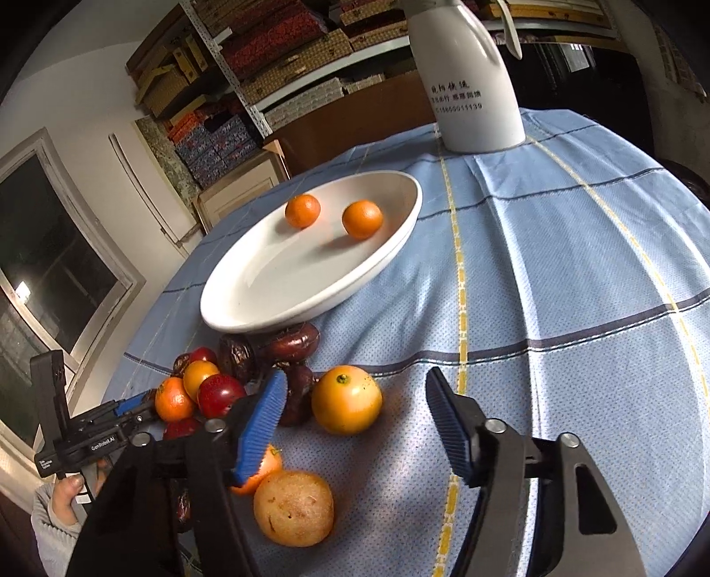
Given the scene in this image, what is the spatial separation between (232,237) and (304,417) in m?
0.477

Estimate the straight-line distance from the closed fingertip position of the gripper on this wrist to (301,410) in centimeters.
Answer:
4.9

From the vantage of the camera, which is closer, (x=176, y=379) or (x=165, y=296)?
(x=176, y=379)

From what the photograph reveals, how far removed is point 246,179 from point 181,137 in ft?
2.025

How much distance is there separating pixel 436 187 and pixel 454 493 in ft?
1.007

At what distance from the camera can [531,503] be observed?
7.5 centimetres

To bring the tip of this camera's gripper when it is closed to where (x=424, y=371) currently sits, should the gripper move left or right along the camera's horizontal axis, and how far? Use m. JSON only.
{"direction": "right", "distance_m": 0.035}

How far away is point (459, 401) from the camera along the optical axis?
8.8cm

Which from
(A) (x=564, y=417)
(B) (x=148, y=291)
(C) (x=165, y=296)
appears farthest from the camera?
(B) (x=148, y=291)

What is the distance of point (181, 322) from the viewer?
356mm

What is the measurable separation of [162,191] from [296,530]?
1.688 metres

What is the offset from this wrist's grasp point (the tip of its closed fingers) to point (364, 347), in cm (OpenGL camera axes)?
(0.4, 0.7, -4.8)

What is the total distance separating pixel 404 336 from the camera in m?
0.173

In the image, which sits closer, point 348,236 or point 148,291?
point 348,236

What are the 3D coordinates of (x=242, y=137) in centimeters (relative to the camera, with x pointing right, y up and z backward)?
(-60.8, 87.2, -116.4)

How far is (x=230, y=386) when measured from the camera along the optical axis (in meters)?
0.170

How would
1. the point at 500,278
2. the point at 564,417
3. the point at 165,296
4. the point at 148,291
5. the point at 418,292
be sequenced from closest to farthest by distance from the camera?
the point at 564,417, the point at 500,278, the point at 418,292, the point at 165,296, the point at 148,291

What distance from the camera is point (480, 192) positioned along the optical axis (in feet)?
0.821

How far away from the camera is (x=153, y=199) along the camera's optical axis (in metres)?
1.120

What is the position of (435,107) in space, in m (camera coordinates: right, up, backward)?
(0.118, 0.294, -0.323)

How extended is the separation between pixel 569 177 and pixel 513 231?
0.420 feet

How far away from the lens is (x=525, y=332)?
0.134 meters

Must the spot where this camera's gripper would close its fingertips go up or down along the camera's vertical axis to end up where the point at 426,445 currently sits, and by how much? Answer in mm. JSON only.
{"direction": "down", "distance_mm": 34}

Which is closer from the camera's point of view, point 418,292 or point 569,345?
point 569,345

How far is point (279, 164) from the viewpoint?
3.677ft

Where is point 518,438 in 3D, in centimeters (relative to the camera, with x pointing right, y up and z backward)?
(4.8, -4.1, -6.4)

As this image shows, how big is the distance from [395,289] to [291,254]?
0.156 metres
